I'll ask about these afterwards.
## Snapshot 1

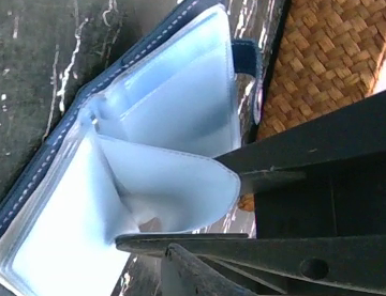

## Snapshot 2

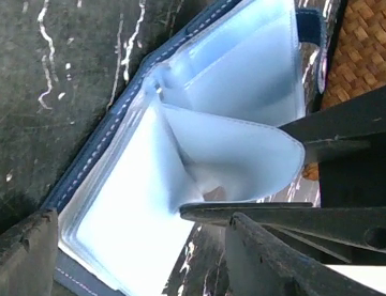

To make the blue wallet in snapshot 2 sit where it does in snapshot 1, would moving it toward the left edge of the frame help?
yes

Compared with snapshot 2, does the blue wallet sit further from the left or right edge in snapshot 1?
right

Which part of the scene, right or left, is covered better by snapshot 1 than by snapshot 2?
right

